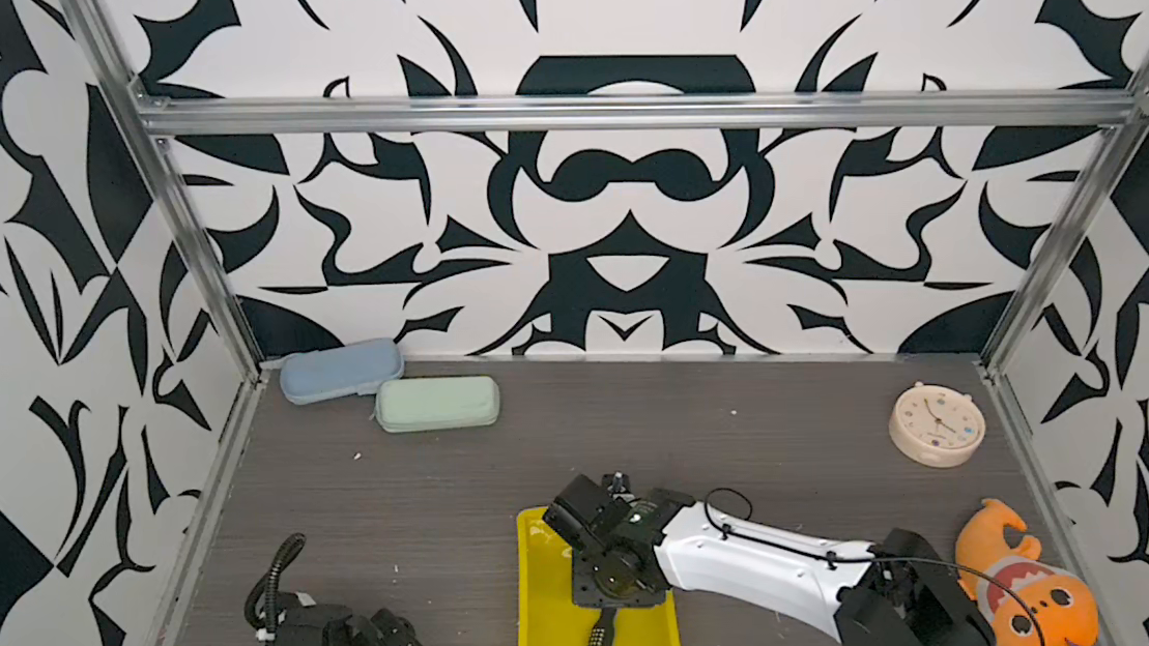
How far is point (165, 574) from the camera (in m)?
1.046
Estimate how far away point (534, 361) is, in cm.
126.8
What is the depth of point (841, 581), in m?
0.549
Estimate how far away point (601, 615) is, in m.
0.939
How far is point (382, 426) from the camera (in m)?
1.132
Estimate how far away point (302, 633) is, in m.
0.643
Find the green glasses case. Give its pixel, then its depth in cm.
(448, 400), 114.5 cm
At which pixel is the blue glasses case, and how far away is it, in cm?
(305, 378), 118.1 cm
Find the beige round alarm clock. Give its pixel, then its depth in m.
(935, 426), 1.122 m
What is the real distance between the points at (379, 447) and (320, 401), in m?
0.127
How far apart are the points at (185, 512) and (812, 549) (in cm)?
90.9
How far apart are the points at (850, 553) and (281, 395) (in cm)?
89.2
